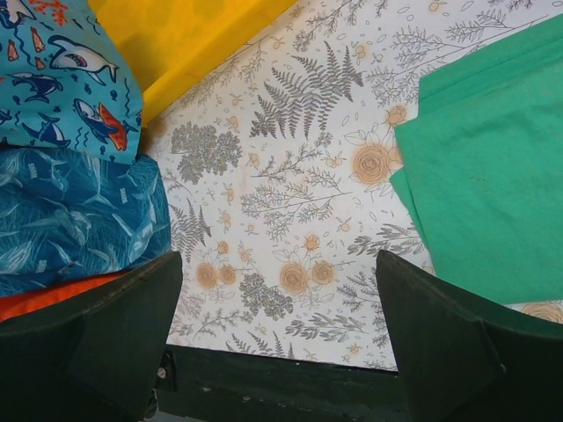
Operator: Find out if the table at column 277, row 290 is farther than 100 centimeters from the camera
Robot: No.
Operator: For pixel column 471, row 233 and pixel column 518, row 345, which is farther from the camera?
Robot: Between pixel column 471, row 233 and pixel column 518, row 345, the object deeper in the scene is pixel column 471, row 233.
Operator: What's the depth of pixel column 170, row 340 in this frame?
Robot: The estimated depth of pixel column 170, row 340 from the camera is 56.9 centimeters.
Operator: I'd like the distance from the camera to pixel column 310, row 200.
Robot: Pixel column 310, row 200 lies at roughly 42.0 centimeters from the camera.
Operator: What's the spatial distance between pixel column 170, row 340 and the table at column 277, row 290?
Robot: Taking depth into account, pixel column 170, row 340 and the table at column 277, row 290 are 23.8 centimeters apart.
Operator: Say how far pixel column 518, row 345 is from pixel column 471, row 233.
Robot: The estimated distance from pixel column 471, row 233 to pixel column 518, row 345 is 29.4 centimeters.
